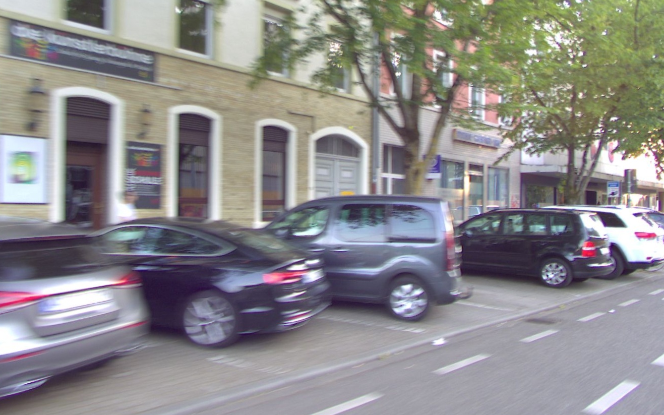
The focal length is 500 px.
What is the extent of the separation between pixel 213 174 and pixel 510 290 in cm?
700

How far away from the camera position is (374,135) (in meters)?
16.2

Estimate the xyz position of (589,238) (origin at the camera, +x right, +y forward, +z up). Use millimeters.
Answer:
(5168, 10780, -614)

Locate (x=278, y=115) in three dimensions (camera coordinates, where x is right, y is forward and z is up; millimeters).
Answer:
(-1449, 13374, 2386)

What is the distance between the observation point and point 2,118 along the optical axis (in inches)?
335

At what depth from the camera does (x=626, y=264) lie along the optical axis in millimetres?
12820

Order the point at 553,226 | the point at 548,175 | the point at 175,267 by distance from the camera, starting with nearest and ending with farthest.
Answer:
the point at 175,267 → the point at 553,226 → the point at 548,175

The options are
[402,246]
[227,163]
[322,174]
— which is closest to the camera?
[402,246]

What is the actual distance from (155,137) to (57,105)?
2.10 metres

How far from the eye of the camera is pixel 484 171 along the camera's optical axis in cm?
2148

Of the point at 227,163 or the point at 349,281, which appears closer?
the point at 349,281

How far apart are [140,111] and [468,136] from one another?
13570 mm

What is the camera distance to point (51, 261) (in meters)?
3.77

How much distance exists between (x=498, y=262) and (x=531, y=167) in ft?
43.1

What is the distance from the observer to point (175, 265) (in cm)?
562

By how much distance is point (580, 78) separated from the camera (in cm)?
1367

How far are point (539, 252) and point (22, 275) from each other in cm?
1053

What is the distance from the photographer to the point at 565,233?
11.3m

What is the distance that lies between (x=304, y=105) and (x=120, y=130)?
5.46 metres

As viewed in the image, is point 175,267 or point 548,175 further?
point 548,175

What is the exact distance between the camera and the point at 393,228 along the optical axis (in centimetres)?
749

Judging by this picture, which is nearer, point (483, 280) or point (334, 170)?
point (483, 280)

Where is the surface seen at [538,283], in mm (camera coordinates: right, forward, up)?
(4457, 11474, -1584)
